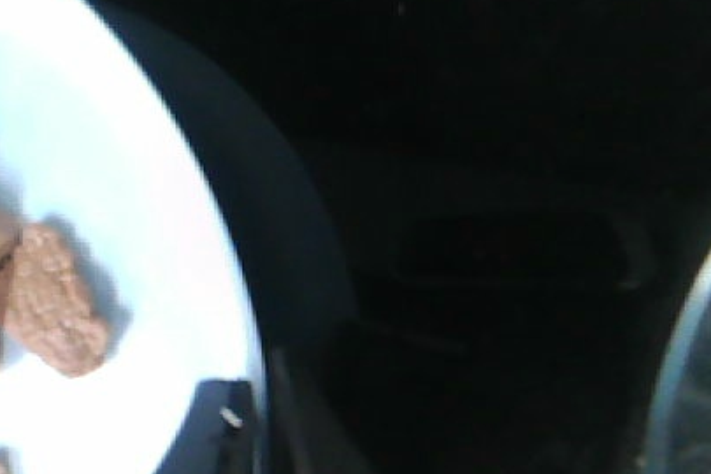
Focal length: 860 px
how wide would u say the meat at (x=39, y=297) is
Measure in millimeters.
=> Approximately 15 mm.
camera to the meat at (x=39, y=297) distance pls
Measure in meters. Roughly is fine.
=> Around 0.14 m.
